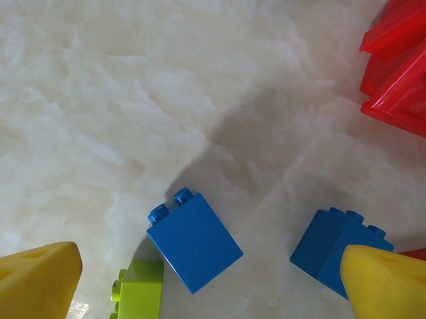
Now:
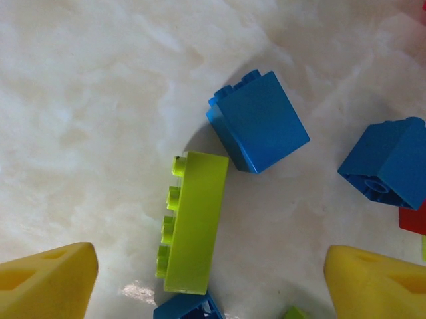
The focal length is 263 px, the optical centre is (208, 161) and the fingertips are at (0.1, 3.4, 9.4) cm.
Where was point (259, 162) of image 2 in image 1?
[193, 284]
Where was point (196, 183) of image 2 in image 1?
[131, 311]
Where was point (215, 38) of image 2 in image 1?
[156, 147]
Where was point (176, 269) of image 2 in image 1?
out of view
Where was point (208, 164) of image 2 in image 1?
[141, 292]
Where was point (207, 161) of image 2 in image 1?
[141, 289]
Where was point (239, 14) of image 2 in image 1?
[178, 121]
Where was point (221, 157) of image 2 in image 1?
[154, 284]
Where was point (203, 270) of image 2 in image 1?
out of view
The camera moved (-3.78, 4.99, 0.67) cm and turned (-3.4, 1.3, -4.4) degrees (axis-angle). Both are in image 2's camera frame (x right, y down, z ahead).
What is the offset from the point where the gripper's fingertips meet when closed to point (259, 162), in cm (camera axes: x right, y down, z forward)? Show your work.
Same point in image 1: (193, 284)
Lens distortion: small
With the camera's turn undone = (193, 284) rotated by (3.4, -1.3, 4.4) degrees = (179, 264)
Shift in y = 264 - 162 = 102 px
Pixels from centre = 264 - 161 = 103 px
Depth = (focal length * move down - pixels from centre * move ahead) / shift = (263 * 4.99 - 103 * 0.67) / 102 = (1312.37 - 69.01) / 102 = 1243.36 / 102 = 12.2 cm
Right of the camera = (x - centre x) * depth / focal length = (259 - 208) * 12.2 / 263 = 2.4 cm
Down from the camera = (y - centre y) * depth / focal length = (162 - 161) * 12.2 / 263 = 0.0 cm
Offset = (right, down, depth) - fingertips = (2.4, 0.0, 12.2) - (0.1, 3.4, 9.4) = (2.3, -3.4, 2.8) cm
Is that point where the fingertips would close? no
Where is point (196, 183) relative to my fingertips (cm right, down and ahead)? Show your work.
Same point in image 1: (131, 311)
Lens distortion: small
With the camera's turn undone = (131, 311) rotated by (3.4, -1.3, 4.4) degrees = (116, 286)
Shift in y = 286 - 183 = 103 px
Pixels from centre = 286 - 161 = 125 px
Depth = (focal length * move down - pixels from centre * move ahead) / shift = (263 * 4.99 - 125 * 0.67) / 103 = (1312.37 - 83.75) / 103 = 1228.62 / 103 = 11.9 cm
Right of the camera = (x - centre x) * depth / focal length = (196 - 208) * 11.9 / 263 = -0.5 cm
Down from the camera = (y - centre y) * depth / focal length = (183 - 161) * 11.9 / 263 = 1.0 cm
Offset = (right, down, depth) - fingertips = (-0.5, 1.0, 11.9) - (0.1, 3.4, 9.4) = (-0.6, -2.4, 2.5) cm
Is that point where the fingertips would close? no
